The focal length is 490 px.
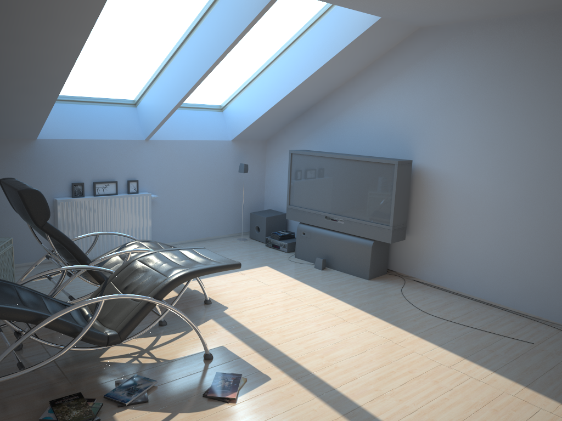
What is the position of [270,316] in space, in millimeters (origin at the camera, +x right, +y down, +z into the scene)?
(-102, 1004, 4625)

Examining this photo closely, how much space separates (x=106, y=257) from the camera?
13.5 ft

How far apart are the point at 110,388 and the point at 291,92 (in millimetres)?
4258

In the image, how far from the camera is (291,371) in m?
3.61

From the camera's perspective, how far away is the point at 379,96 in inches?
238

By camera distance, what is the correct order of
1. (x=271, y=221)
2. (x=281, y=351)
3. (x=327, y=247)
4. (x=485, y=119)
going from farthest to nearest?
(x=271, y=221), (x=327, y=247), (x=485, y=119), (x=281, y=351)

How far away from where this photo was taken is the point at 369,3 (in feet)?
14.8

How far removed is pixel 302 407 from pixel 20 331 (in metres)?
1.80

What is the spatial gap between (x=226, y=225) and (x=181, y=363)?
402 centimetres

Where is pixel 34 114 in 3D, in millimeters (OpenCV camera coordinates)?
(-2579, -1007, 5088)

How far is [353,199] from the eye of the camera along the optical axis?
19.4 feet

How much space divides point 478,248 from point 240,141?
3849 mm

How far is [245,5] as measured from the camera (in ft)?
15.0

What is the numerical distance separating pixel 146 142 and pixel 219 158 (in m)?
1.18

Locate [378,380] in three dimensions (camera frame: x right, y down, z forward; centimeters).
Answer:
(71, 124, 355)

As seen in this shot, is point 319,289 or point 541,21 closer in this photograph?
point 541,21

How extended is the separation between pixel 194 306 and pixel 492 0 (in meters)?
3.91

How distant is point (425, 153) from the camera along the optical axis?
18.4 ft

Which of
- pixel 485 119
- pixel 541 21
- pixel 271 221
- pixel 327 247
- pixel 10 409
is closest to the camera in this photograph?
pixel 10 409

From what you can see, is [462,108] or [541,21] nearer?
[541,21]

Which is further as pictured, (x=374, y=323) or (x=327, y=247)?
(x=327, y=247)

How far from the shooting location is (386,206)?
18.4 feet

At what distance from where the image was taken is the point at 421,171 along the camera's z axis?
566cm
